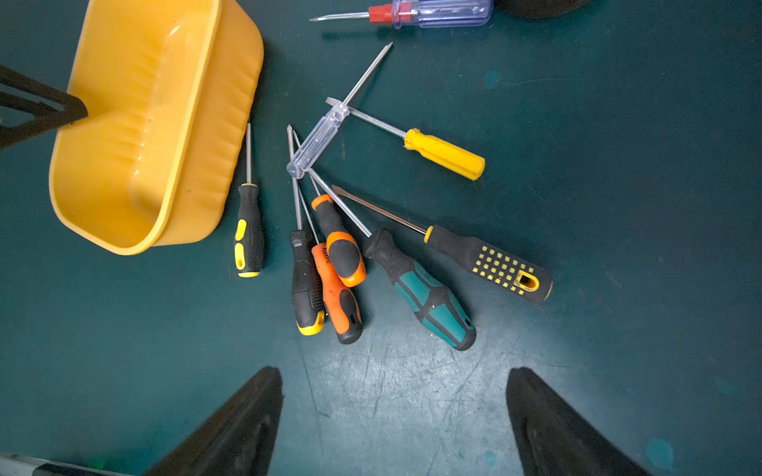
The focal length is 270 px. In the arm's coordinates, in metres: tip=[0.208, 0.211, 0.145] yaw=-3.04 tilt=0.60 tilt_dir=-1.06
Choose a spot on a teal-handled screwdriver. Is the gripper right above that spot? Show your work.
Teal-handled screwdriver: pixel (428, 290)
Where the gripper would land: (428, 320)
Gap right in the picture ≈ 0.000 m
Gap up in the picture ≈ 0.020 m
Picture right, in the arm's axes = (cos(yaw), sin(yaw)) = (cos(-3.04), sin(-3.04)) = (-0.995, -0.101)
Picture up, in the arm's axes = (-sin(yaw), cos(yaw)) = (0.101, -0.995)
Move = gap right × picture right + gap up × picture up = 0.000 × (-0.995, -0.101) + 0.020 × (0.101, -0.995) = (0.002, -0.020) m
Goal = tip + move = (0.208, 0.211) + (0.002, -0.020) = (0.210, 0.191) m
Distance to move = √(0.002² + (-0.020)²) = 0.02010 m
Lined up (within 0.02 m)? 0.02010 ≥ 0.02, so no
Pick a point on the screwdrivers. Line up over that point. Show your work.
Screwdrivers: pixel (342, 257)
Where the gripper would land: (428, 320)
Gap right in the picture ≈ -0.073 m
Gap up in the picture ≈ 0.044 m
Picture right, in the arm's axes = (cos(yaw), sin(yaw)) = (cos(-3.04), sin(-3.04)) = (-0.995, -0.101)
Picture up, in the arm's axes = (-sin(yaw), cos(yaw)) = (0.101, -0.995)
Move = gap right × picture right + gap up × picture up = -0.073 × (-0.995, -0.101) + 0.044 × (0.101, -0.995) = (0.077, -0.036) m
Goal = tip + move = (0.208, 0.211) + (0.077, -0.036) = (0.285, 0.175) m
Distance to move = √(0.077² + (-0.036)²) = 0.085 m
Already lined up (within 0.02 m)? 0.085 ≥ 0.02, so no
